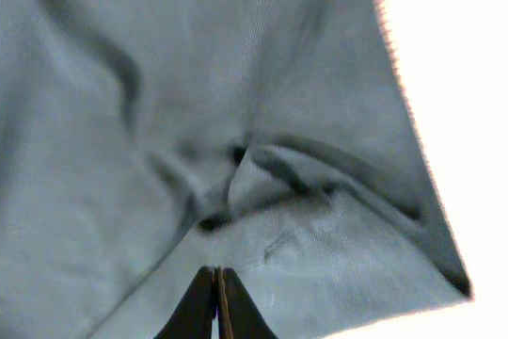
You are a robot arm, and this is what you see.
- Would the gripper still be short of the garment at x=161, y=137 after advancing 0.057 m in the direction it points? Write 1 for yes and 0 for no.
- 1
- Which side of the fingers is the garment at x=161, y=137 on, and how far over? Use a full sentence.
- For the fingers to line up with the garment at x=161, y=137, the hand should shift 3.1 cm left.
